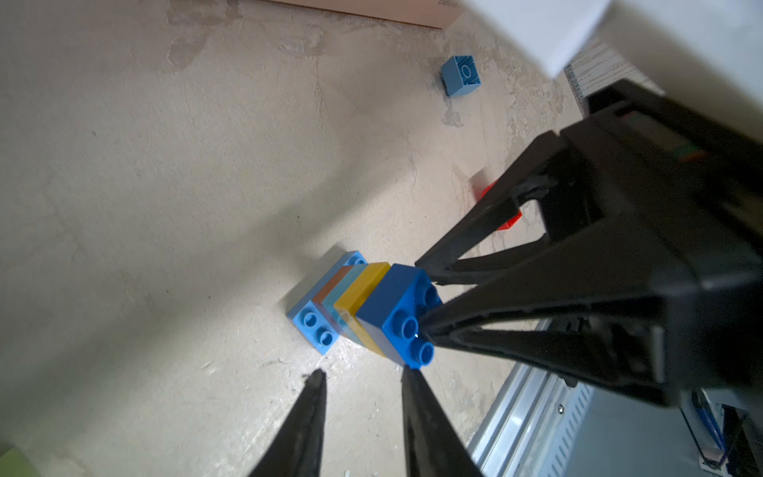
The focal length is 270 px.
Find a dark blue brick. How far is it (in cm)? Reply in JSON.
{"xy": [396, 309], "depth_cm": 11.5}
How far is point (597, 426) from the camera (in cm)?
35.3
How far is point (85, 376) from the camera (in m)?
0.129
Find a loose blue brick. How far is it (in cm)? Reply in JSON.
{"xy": [460, 76], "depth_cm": 27.4}
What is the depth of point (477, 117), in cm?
31.5
